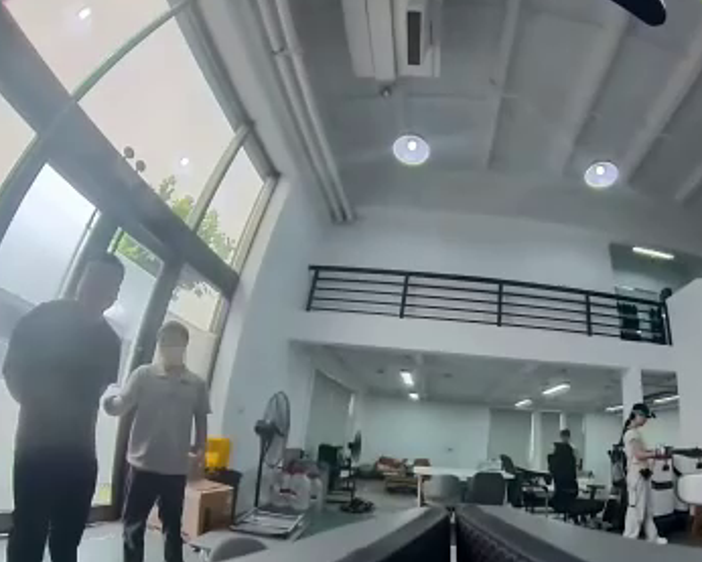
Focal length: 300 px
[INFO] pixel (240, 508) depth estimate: 2.8 m
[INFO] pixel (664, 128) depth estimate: 3.3 m
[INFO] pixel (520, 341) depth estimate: 3.7 m
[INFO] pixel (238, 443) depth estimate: 3.3 m
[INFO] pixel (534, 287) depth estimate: 4.1 m
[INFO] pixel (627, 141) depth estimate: 3.8 m
